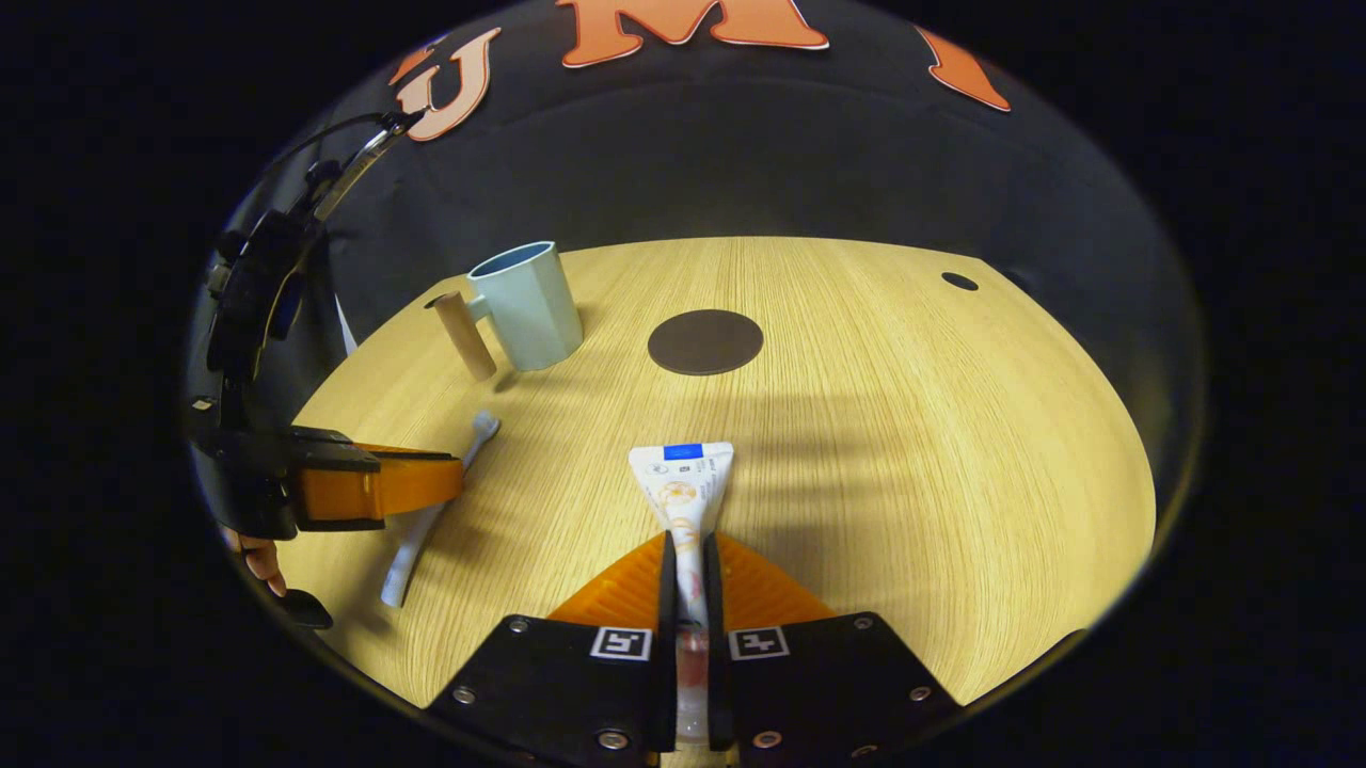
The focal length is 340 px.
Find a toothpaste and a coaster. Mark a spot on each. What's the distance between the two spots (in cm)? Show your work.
Toothpaste: at (684, 486), depth ≈ 14.2 cm
Coaster: at (705, 341), depth ≈ 25.4 cm
Offset in the image plane ≈ 9.1 cm
Depth offset = 25.4 - 14.2 = 11.2 cm
Total distance = √(offset in the image plane² + depth offset²) = √(9.1² + 11.2²) = 14.4 cm
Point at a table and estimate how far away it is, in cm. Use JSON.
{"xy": [906, 427], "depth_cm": 17.5}
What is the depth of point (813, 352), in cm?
23.4
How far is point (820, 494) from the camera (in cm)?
15.4
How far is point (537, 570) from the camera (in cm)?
13.7
